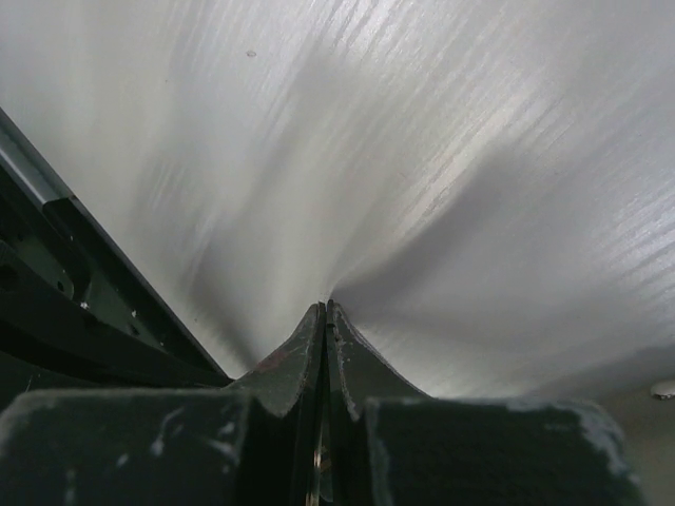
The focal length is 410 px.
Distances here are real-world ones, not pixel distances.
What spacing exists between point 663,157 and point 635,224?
0.01 meters

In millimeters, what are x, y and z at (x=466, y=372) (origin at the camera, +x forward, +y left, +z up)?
(131, -41, -37)

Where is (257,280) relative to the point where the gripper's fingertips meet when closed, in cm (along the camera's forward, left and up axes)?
(1.7, 2.8, 1.0)

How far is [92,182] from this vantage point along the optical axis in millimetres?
201

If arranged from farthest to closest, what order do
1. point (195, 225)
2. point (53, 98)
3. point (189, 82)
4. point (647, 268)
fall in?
point (53, 98), point (195, 225), point (189, 82), point (647, 268)

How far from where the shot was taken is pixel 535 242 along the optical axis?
0.355ft

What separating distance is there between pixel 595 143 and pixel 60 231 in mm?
252

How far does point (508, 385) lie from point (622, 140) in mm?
75

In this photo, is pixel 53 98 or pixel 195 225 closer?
pixel 195 225

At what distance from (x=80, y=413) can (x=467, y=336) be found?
11.3 cm

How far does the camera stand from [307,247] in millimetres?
147

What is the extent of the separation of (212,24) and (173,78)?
2.8cm

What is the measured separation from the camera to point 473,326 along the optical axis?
4.93 inches

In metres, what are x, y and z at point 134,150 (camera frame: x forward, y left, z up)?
(0.177, 0.088, 0.046)

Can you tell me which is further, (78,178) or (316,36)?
(78,178)

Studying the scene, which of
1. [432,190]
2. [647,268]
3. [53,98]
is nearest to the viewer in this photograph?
[647,268]

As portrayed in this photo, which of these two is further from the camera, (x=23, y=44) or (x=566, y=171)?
(x=23, y=44)

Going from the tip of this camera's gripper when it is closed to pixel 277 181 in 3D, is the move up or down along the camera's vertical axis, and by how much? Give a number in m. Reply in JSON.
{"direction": "up", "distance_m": 0.046}

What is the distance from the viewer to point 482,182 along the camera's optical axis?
4.33 inches

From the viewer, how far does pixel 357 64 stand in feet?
0.38

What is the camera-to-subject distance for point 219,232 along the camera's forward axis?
0.550 ft

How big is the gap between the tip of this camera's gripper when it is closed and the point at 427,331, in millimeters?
37

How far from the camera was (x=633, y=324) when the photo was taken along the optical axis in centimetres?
10.3

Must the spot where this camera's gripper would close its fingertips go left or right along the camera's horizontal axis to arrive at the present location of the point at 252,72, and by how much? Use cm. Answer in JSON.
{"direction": "left", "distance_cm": 2.4}

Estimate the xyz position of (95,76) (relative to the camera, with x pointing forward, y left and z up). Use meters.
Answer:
(0.174, 0.103, 0.077)

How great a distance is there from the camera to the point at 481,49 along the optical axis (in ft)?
0.33

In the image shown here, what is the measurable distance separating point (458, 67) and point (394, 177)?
33 mm
